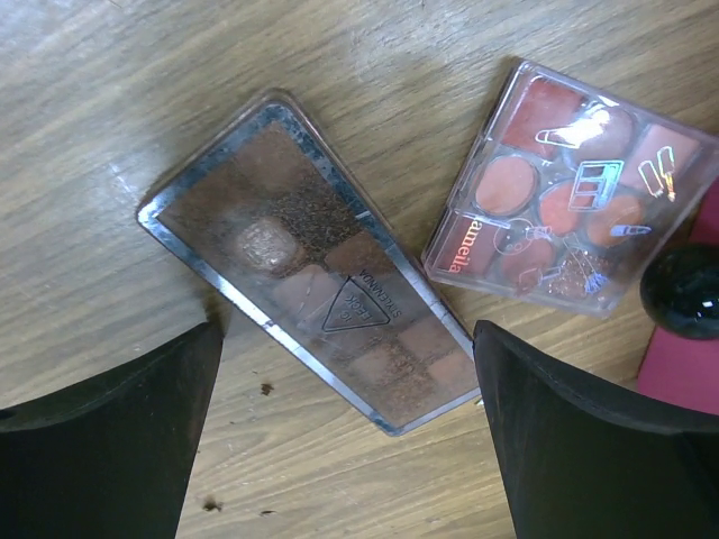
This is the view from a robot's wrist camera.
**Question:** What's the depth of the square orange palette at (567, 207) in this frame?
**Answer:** 0.134 m

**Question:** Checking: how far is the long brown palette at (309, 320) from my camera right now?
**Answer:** 0.144 m

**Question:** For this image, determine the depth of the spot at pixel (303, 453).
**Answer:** 0.197 m

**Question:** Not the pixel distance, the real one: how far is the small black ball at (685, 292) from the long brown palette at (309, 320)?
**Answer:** 0.114 m

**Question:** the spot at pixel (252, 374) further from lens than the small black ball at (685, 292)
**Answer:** Yes

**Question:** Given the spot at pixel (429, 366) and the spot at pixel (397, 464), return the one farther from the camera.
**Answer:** The spot at pixel (397, 464)

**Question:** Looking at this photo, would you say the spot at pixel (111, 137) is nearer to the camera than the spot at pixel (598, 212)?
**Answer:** Yes

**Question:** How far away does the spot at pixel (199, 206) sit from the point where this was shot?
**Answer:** 0.119 m

